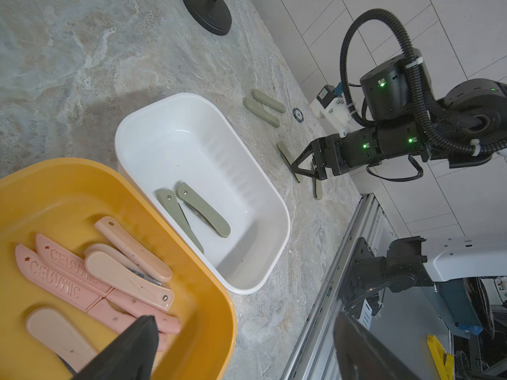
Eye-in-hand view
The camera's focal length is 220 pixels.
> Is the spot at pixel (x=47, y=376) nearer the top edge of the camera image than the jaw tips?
No.
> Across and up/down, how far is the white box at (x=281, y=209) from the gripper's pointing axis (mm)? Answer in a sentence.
It's 50 mm right and 85 mm down.
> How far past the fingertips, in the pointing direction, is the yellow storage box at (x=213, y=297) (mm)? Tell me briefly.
109 mm.
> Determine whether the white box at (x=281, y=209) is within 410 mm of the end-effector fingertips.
yes
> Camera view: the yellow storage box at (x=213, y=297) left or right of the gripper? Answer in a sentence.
The answer is left.
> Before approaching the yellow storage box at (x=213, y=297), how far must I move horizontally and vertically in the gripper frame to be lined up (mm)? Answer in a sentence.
Shift 40 mm left and 120 mm down.
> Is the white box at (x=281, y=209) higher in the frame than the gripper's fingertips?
Yes.
